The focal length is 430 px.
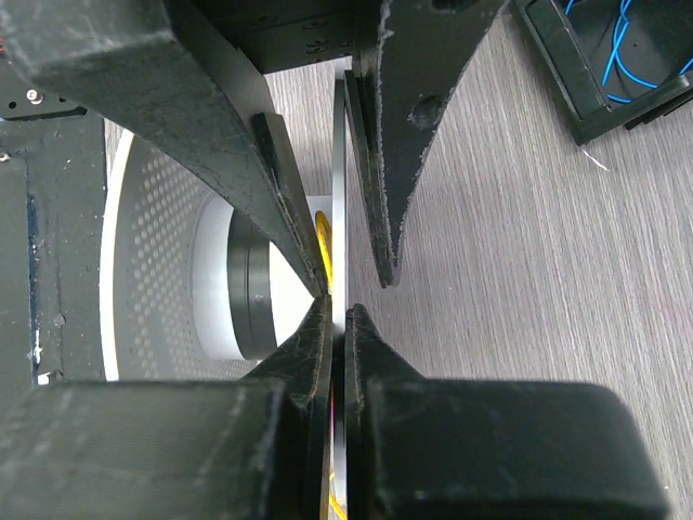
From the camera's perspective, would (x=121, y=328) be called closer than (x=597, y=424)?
No

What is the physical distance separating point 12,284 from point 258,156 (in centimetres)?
32.8

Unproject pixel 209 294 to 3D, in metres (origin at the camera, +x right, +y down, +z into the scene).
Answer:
(-0.058, 0.014, 0.178)

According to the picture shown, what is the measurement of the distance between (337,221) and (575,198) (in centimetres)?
26.1

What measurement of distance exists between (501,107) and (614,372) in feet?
0.691

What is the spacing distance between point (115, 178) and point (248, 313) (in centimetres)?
7.6

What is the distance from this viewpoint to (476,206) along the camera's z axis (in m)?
0.315

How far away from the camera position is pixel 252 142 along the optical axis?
8.7cm

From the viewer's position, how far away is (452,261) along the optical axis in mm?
311

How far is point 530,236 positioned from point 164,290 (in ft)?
0.844

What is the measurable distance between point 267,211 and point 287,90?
25.2cm

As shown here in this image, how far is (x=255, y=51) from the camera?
111 mm

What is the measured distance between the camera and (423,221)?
0.316 metres

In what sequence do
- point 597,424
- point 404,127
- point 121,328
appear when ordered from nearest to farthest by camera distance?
1. point 597,424
2. point 404,127
3. point 121,328

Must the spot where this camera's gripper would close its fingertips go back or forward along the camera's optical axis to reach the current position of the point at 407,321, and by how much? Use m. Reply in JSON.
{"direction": "forward", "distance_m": 0.158}

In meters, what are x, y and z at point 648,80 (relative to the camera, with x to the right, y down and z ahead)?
(0.228, -0.136, 0.320)

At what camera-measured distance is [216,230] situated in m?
0.182

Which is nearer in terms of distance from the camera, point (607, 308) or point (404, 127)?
point (404, 127)

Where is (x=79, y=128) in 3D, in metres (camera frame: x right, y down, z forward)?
(-0.212, -0.104, 0.332)

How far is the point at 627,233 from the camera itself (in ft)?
1.016

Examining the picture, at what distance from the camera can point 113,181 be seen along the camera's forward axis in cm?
12.8

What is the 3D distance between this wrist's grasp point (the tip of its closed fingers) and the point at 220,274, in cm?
6.0

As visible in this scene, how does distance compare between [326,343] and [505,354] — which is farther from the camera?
[505,354]

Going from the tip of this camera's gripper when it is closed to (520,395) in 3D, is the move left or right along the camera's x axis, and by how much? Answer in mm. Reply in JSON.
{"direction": "right", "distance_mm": 17}

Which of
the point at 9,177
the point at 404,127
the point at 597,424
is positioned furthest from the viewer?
the point at 9,177

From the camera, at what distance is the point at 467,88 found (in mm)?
325

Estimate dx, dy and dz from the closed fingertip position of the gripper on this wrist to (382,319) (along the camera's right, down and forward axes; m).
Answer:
(0.028, 0.025, 0.159)
